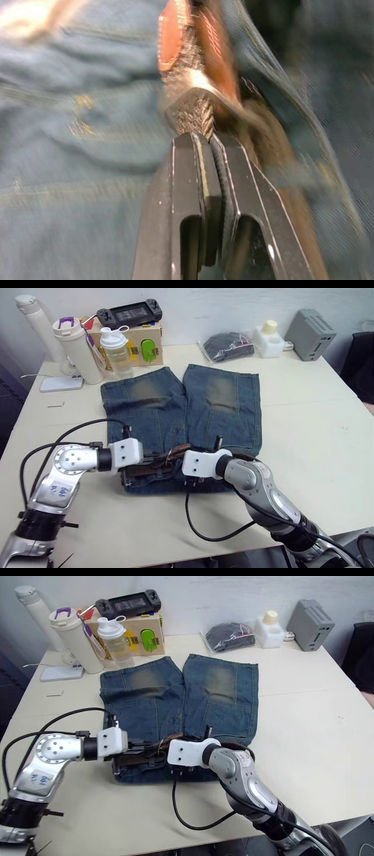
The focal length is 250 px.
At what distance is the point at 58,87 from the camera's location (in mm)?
225

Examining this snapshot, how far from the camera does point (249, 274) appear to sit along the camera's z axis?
0.062m

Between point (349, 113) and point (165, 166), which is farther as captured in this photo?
point (349, 113)

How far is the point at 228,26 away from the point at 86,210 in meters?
0.139

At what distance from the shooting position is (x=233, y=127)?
0.102 meters

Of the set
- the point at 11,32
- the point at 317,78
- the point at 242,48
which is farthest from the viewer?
the point at 11,32

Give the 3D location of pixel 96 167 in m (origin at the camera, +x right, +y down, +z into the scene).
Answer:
(-0.064, 0.019, 0.177)

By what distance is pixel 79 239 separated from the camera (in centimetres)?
15.7

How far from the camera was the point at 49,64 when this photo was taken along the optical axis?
0.784 ft

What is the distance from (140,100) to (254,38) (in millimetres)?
98

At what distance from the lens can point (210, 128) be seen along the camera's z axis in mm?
90

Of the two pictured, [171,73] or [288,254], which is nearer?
[288,254]

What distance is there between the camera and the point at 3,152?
213 millimetres

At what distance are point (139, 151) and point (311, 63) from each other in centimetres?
12.1

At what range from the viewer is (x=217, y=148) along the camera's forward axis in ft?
0.254

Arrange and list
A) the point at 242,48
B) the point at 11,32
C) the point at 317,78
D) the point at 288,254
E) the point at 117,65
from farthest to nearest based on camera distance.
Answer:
the point at 11,32
the point at 117,65
the point at 317,78
the point at 242,48
the point at 288,254

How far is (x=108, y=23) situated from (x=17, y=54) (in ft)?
0.317

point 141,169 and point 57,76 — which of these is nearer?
point 141,169

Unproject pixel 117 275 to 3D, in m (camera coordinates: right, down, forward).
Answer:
(-0.039, 0.076, 0.140)

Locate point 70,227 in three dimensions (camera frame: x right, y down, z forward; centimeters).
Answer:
(-7.6, 5.7, 16.3)

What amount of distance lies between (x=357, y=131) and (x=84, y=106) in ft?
0.619

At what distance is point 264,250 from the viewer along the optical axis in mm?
56

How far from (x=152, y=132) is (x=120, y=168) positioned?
32mm
